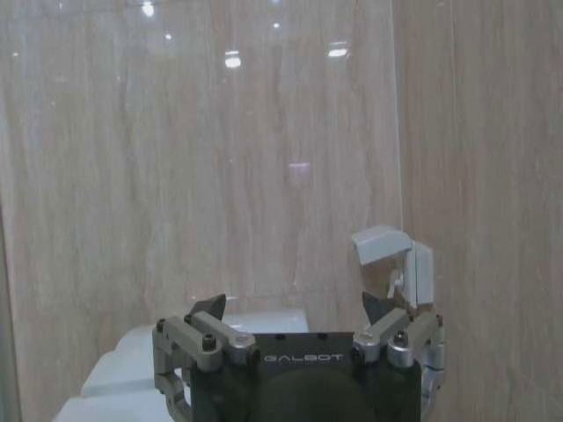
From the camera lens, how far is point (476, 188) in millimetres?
443

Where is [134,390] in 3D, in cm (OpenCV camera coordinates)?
(-23.4, 20.7, 45.2)

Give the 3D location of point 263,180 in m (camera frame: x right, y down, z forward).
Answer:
(-0.047, -0.068, 0.731)

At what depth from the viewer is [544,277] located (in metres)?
0.331

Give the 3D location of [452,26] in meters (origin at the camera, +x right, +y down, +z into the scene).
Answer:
(0.286, -0.238, 0.475)

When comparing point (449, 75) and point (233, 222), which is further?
point (233, 222)

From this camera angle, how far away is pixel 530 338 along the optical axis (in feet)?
1.172

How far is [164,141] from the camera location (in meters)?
0.730

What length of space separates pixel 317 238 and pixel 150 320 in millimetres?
464

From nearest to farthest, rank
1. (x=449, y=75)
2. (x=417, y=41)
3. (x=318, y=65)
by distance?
(x=449, y=75), (x=417, y=41), (x=318, y=65)

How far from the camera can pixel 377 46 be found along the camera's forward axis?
714 millimetres

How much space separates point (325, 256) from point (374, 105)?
0.310m

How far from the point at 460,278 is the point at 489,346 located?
3.74 inches

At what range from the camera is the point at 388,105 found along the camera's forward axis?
2.357 ft

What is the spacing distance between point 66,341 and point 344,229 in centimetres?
76.4

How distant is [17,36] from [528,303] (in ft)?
3.751

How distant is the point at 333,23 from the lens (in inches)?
28.09

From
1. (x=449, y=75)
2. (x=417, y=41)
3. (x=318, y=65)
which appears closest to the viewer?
(x=449, y=75)

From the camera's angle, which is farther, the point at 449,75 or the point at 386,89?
the point at 386,89

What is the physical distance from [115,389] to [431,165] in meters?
0.645

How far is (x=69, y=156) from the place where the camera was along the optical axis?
0.738 metres

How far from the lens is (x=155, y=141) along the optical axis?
2.396ft

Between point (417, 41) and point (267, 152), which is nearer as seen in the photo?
point (417, 41)
